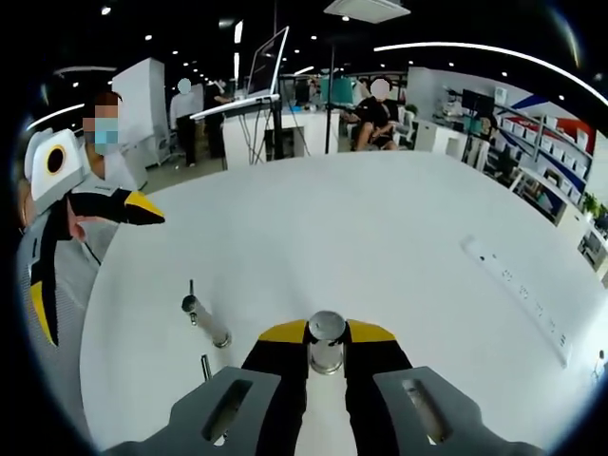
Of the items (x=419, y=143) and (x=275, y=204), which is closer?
(x=275, y=204)

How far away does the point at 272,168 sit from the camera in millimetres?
460

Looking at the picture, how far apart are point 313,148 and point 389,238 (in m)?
1.925

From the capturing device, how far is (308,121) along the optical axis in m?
1.778

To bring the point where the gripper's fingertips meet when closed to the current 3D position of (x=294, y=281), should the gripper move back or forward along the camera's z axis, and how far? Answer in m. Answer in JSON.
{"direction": "forward", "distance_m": 0.078}

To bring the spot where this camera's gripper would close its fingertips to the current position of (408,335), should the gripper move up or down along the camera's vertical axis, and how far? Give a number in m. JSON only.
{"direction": "down", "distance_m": 0.032}

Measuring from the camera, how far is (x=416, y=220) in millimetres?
297

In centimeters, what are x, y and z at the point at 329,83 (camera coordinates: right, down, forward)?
(10.3, -120.1, 130.4)

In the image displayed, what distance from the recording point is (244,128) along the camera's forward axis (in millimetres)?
1582

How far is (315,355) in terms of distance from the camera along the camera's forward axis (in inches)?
4.37

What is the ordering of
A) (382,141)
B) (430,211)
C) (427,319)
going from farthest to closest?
(382,141), (430,211), (427,319)

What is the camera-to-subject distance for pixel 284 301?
0.183 metres

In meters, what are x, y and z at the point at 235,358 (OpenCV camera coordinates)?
(-0.067, 0.105, 0.133)

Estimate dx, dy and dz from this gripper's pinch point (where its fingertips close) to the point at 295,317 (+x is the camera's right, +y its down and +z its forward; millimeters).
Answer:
(-22, 16, 44)

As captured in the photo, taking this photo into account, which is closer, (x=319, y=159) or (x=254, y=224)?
(x=254, y=224)

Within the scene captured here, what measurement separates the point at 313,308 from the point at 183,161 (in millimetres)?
4132

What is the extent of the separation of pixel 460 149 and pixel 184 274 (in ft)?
13.005

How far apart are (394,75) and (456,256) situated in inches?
215.38

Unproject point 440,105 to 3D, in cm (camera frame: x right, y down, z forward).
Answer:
(282.6, -287.3, 327.8)

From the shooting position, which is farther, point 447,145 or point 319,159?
point 447,145

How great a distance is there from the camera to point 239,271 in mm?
211

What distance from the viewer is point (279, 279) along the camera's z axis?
0.205 meters

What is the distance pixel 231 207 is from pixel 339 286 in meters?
0.227

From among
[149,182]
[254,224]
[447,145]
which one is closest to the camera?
[254,224]

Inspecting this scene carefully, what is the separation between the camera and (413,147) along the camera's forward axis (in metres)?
2.954

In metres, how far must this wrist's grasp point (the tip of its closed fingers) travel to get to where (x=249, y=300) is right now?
0.089

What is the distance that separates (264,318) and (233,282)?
5.7 centimetres
